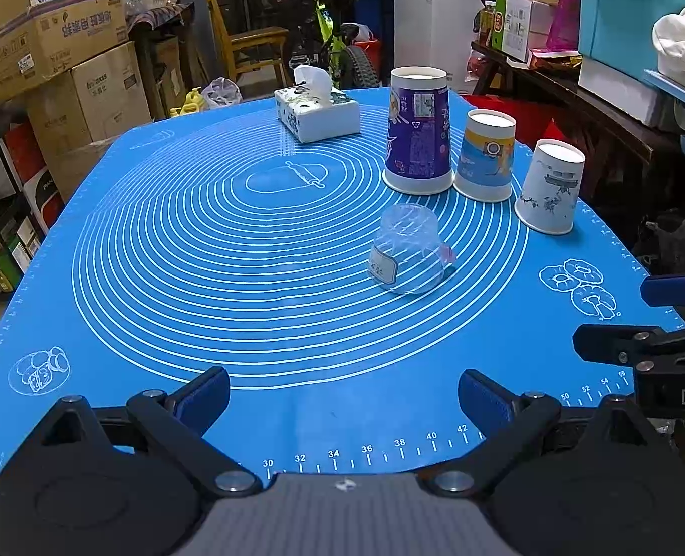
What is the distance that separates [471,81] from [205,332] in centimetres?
145.1

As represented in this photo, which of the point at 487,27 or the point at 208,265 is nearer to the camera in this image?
the point at 208,265

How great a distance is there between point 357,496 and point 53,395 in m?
0.29

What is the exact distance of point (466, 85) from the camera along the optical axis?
1.35 meters

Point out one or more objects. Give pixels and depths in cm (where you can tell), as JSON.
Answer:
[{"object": "clear cup", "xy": [408, 251]}, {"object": "tissue box", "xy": [318, 115], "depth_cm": 46.8}, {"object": "mat", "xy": [155, 306], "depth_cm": 29.1}]

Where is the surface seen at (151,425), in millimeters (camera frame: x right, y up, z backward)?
(-45, -34, -74)

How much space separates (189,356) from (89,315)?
0.13 m

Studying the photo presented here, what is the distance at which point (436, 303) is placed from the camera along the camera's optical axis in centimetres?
27.7

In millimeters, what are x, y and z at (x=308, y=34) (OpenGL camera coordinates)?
(-152, 1084, -1405)

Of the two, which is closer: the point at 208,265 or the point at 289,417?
the point at 289,417

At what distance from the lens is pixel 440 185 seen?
379 millimetres

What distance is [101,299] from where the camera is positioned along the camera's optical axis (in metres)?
0.30

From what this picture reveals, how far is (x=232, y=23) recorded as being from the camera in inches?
94.23

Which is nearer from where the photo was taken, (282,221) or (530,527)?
(530,527)

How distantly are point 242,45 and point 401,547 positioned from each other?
2292mm

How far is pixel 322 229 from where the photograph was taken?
35.1 centimetres

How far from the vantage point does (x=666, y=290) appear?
157mm

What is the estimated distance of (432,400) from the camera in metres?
0.22
